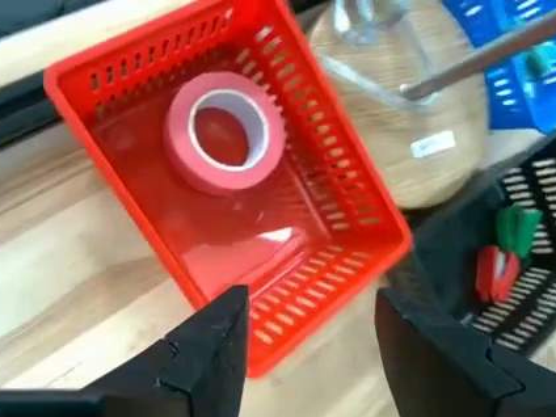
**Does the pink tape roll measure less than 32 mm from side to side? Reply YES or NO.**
NO

